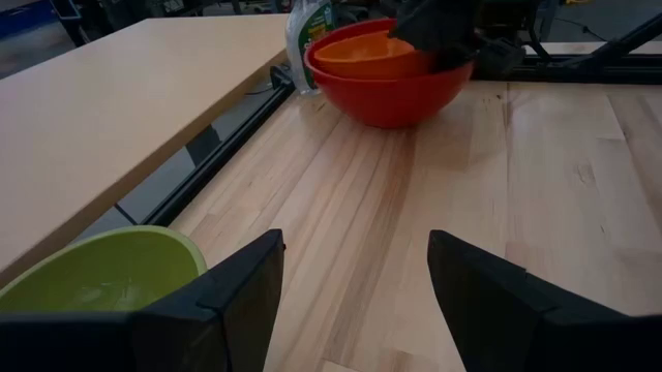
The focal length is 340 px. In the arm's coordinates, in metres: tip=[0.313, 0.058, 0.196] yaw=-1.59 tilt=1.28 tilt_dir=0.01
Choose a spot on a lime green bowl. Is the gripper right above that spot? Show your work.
Lime green bowl: at (98, 271)
Where the gripper would land: below the picture
Offset right in the picture ≈ -0.245 m
Offset up in the picture ≈ 0.124 m
Picture right, in the arm's axes = (cos(yaw), sin(yaw)) = (cos(-1.59), sin(-1.59)) = (-0.019, -1.000)
Picture up, in the arm's axes = (-sin(yaw), cos(yaw)) = (1.000, -0.019)
Move = offset right × picture right + offset up × picture up = -0.245 × (-0.019, -1.000) + 0.124 × (1.000, -0.019) = (0.129, 0.243) m
New position = tip + move = (0.313, 0.058) + (0.129, 0.243) = (0.442, 0.301) m
Distance to move = √(0.129² + 0.243²) = 0.275 m
Lined up (within 0.02 m)? 0.275 ≥ 0.02, so no
